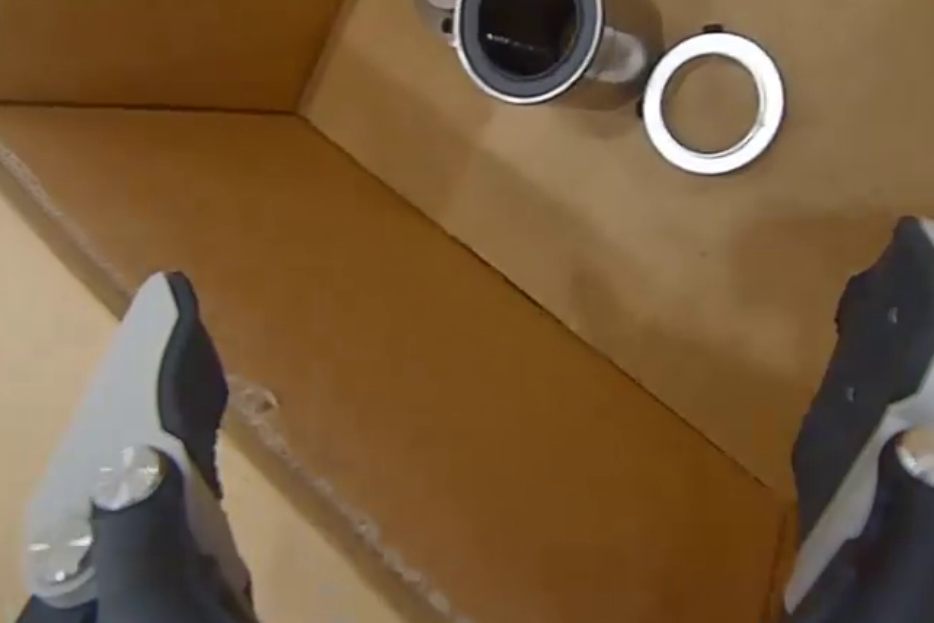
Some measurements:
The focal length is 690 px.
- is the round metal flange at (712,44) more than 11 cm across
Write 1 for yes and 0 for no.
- 0
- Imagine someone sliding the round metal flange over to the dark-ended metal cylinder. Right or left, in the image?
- left
